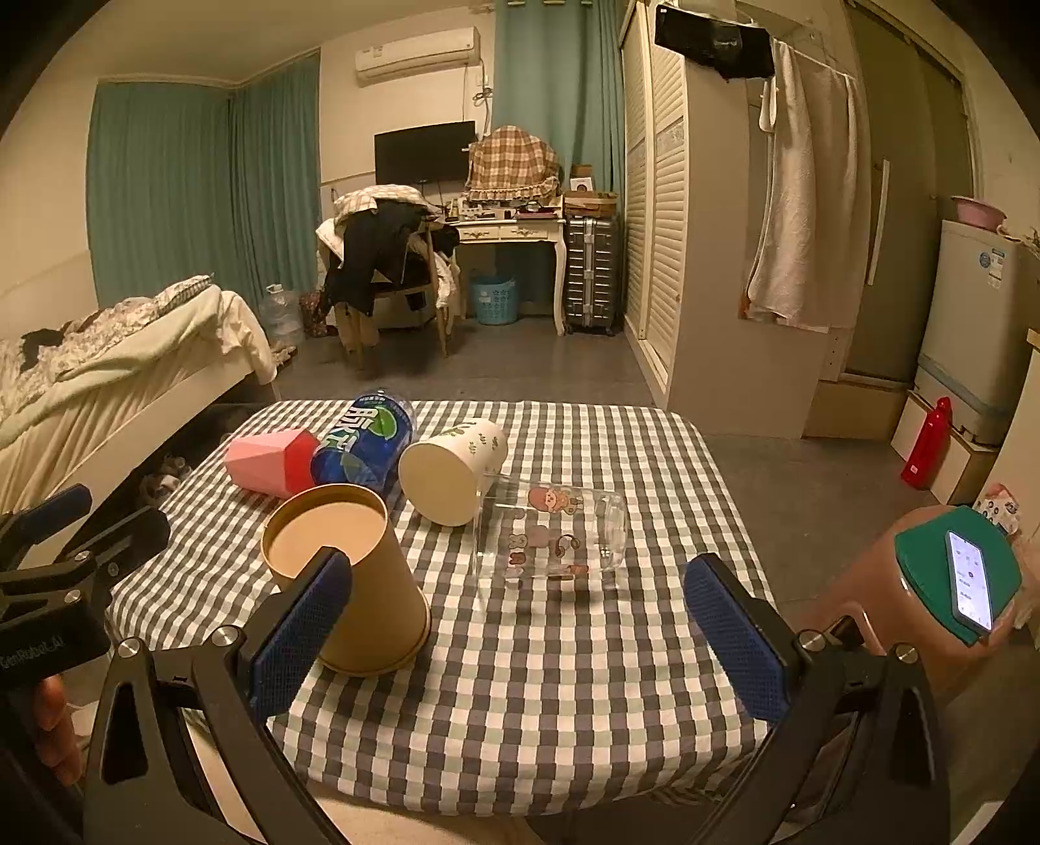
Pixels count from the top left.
[request] Suppose we store range-from-camera for the tan paper cup at (384, 623) and the white paper cup at (442, 470). Which gets the maximum of the two ranges, the tan paper cup at (384, 623) or the white paper cup at (442, 470)?
[reply] The white paper cup.
[request] If this image were a map with north pointing down, which of the tan paper cup at (384, 623) or the white paper cup at (442, 470) would lie further north?
[reply] The tan paper cup.
